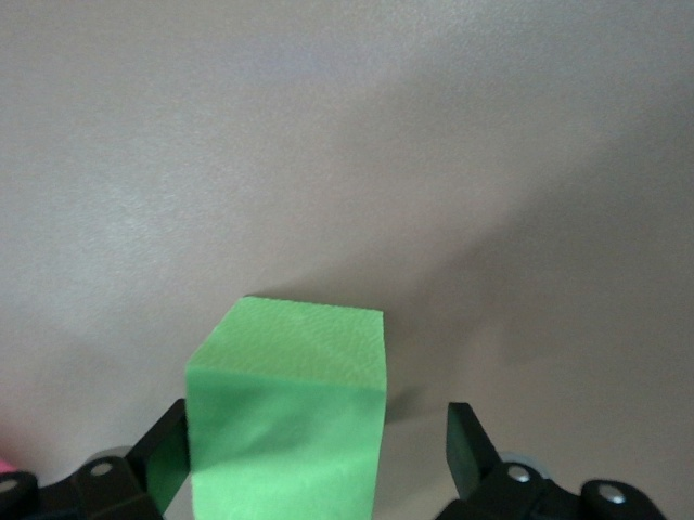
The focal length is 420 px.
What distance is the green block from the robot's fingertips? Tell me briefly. From the end effector fingertips to the green block it is 1.9 inches.
